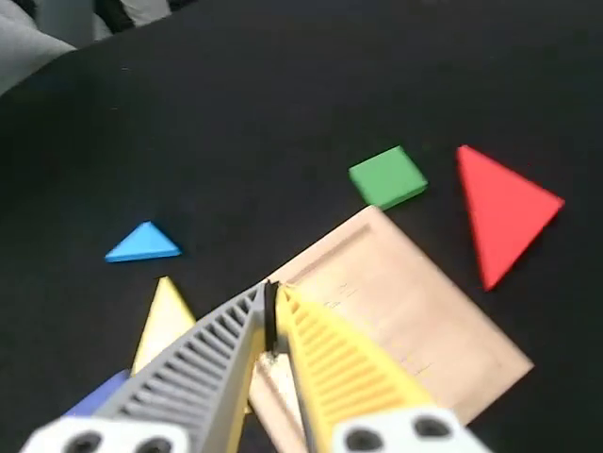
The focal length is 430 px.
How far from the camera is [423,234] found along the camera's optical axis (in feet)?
0.84

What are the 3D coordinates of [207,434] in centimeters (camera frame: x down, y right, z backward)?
(3.6, -1.4, -7.3)

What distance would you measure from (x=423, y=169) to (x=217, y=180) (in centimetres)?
13.7

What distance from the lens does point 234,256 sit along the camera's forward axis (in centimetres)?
26.7

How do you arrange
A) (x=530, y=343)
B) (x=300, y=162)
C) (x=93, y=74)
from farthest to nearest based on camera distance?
(x=93, y=74) > (x=300, y=162) > (x=530, y=343)

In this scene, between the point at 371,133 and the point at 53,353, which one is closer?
the point at 53,353

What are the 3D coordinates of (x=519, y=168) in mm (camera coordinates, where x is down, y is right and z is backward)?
(-32, 140, -265)

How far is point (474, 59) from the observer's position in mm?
310

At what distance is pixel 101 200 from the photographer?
0.30 m

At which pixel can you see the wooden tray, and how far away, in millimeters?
(423, 311), 232 millimeters

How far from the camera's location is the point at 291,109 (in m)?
0.31

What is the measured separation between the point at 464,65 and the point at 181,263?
0.790 ft

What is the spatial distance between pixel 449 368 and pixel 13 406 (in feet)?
0.80

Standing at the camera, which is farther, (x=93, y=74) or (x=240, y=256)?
(x=93, y=74)

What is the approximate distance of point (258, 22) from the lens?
366mm

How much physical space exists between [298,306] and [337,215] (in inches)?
6.11

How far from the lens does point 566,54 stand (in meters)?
0.30

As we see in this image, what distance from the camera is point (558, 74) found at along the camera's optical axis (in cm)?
29.3
